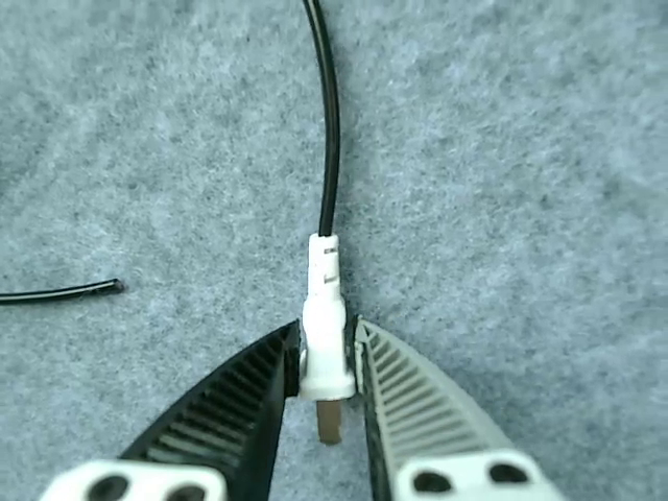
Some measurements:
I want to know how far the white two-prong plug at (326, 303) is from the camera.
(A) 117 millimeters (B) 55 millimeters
A
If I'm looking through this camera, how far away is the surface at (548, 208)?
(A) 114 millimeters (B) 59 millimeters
A
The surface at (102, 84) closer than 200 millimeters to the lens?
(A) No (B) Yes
B
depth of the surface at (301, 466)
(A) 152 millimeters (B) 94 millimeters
A
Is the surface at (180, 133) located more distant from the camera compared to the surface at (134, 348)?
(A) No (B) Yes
A
